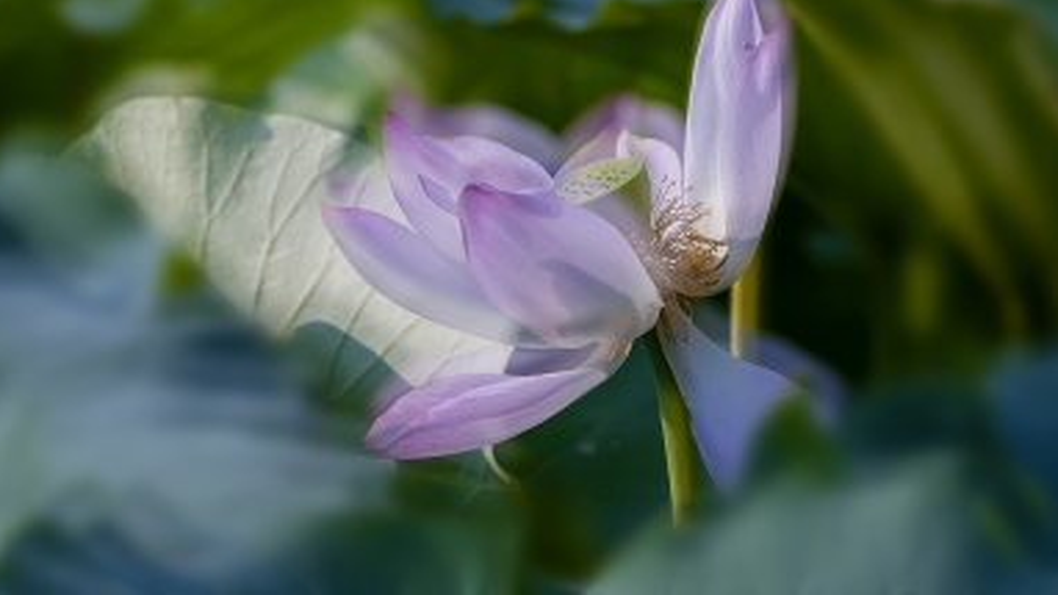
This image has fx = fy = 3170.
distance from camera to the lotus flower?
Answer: Roughly 1.38 metres.
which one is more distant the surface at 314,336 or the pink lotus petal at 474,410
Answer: I'd go with the surface at 314,336.
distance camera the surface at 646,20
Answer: Its depth is about 1.92 metres.
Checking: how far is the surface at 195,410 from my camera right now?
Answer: Maybe 1.89 metres.
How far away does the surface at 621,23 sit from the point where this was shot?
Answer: Approximately 1.93 metres.
